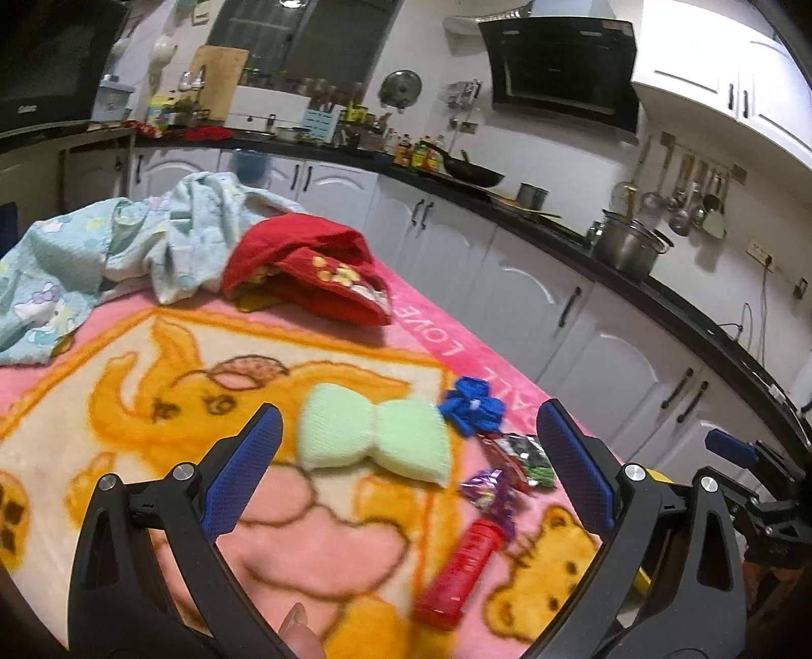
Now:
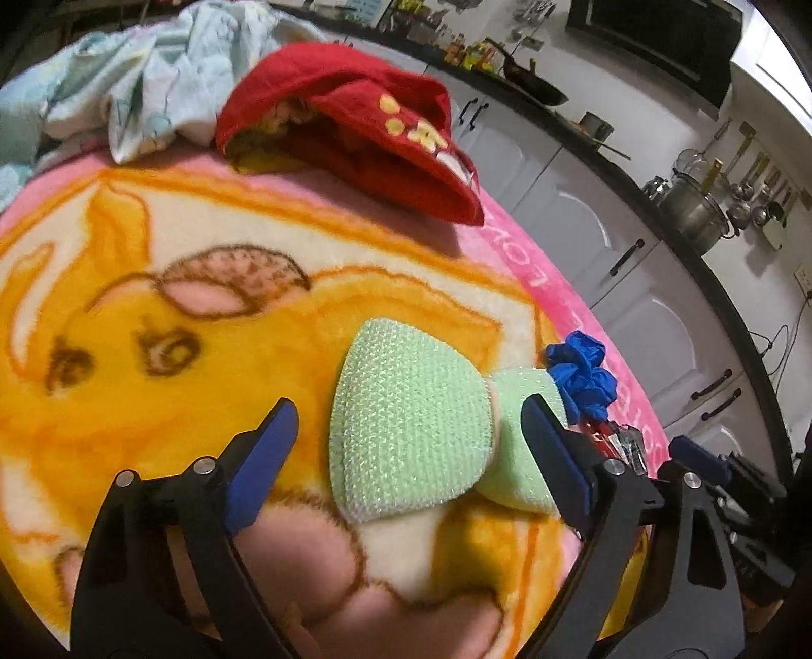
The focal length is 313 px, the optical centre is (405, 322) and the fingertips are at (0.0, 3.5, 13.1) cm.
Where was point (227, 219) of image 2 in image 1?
[239, 340]
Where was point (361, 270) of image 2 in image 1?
[316, 363]
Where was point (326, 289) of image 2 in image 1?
[297, 374]
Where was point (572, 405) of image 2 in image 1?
[461, 423]
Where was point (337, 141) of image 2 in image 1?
[296, 285]
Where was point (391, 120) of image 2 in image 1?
[321, 272]
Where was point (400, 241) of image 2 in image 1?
[340, 343]
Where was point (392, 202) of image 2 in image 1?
[334, 319]
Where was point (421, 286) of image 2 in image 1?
[353, 368]
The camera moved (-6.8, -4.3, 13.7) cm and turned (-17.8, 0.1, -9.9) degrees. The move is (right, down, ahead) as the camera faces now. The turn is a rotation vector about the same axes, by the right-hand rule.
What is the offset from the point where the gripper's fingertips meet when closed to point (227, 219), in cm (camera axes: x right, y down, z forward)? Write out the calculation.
Same point in image 1: (239, 340)
Lens distortion: too large to triangulate
Estimated depth: about 16.3 cm
Right of the camera: about -11.0 cm
Down from the camera: about -6.4 cm
Offset = (right, down, depth) - fingertips = (-11.0, -6.4, 16.3) - (0.0, 3.5, 13.1) = (-11.0, -9.9, 3.2) cm
If I closed now, would that point be between the fingertips? no
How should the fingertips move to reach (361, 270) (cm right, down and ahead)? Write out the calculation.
Same point in image 1: (316, 363)
Lens distortion: too large to triangulate
Estimated depth: about 19.0 cm
Right of the camera = (x - centre x) * depth / focal length = (361 - 405) * 19.0 / 313 = -2.7 cm
Down from the camera = (y - centre y) * depth / focal length = (270 - 322) * 19.0 / 313 = -3.2 cm
Offset = (right, down, depth) - fingertips = (-2.7, -3.2, 19.0) - (0.0, 3.5, 13.1) = (-2.7, -6.7, 5.9) cm
If I closed now, would that point be between the fingertips? no
